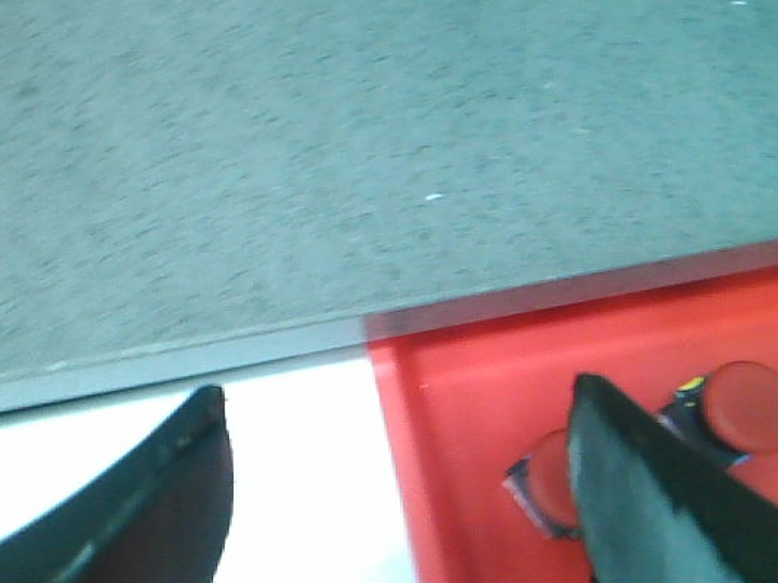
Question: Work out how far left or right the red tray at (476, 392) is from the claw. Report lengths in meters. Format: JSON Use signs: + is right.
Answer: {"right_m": 0.038}

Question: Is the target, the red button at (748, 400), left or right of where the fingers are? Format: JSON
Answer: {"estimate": "right"}

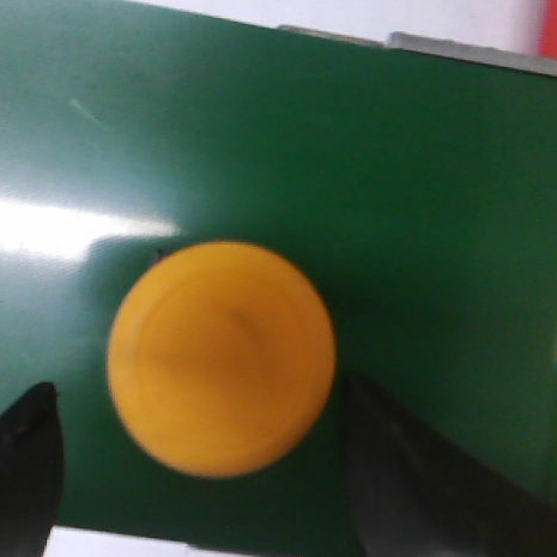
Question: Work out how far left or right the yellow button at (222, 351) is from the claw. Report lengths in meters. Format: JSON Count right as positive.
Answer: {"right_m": 0.002}

